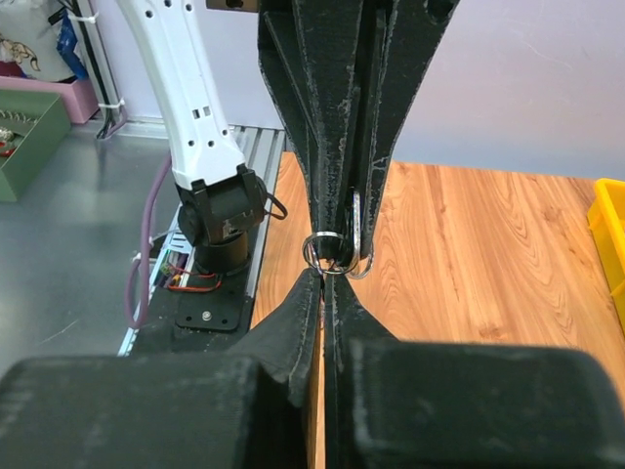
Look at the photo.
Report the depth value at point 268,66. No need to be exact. It's about 15 centimetres away.
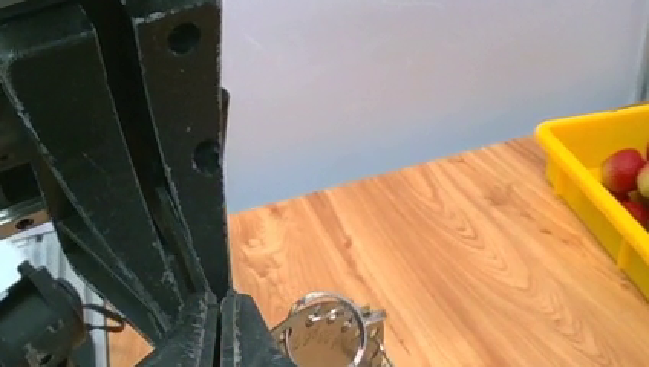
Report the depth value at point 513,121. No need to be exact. It's about 89 centimetres away.
